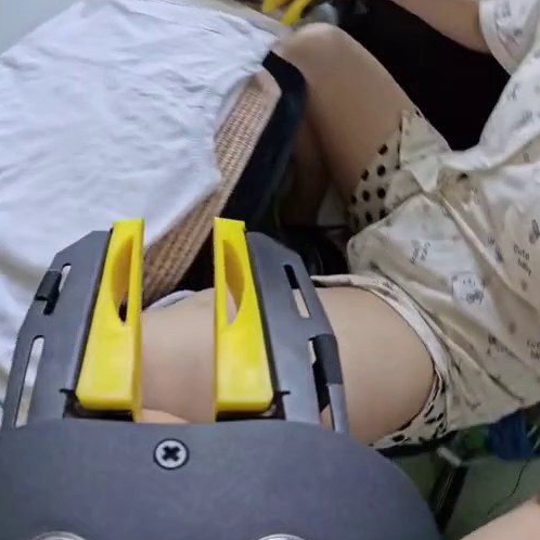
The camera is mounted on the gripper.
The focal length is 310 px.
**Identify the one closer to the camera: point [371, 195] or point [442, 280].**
Point [442, 280]

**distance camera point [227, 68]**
44.6 cm

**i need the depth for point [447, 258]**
41.6 cm

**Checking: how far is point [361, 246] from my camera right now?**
53.4 cm

